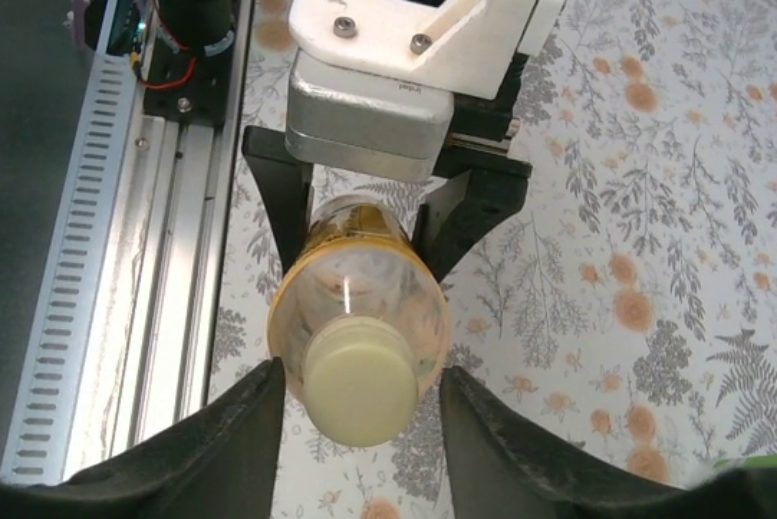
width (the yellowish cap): 0.029 m
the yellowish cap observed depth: 0.142 m
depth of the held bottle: 0.166 m
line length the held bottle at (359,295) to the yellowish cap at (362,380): 0.033 m
